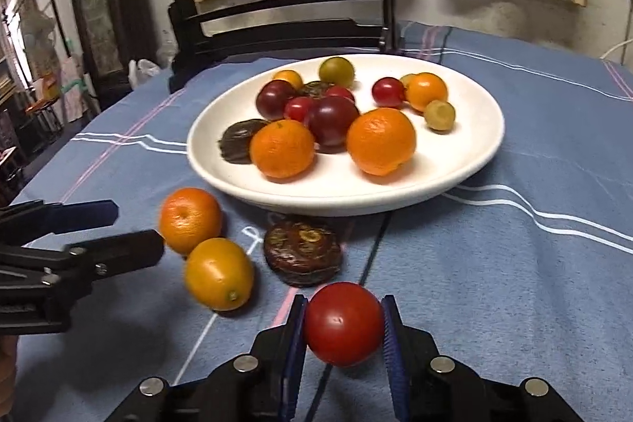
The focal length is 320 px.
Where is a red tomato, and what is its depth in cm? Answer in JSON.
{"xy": [343, 323], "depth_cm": 10.0}
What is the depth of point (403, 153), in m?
0.190
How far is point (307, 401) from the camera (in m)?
0.126
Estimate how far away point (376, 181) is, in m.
0.209
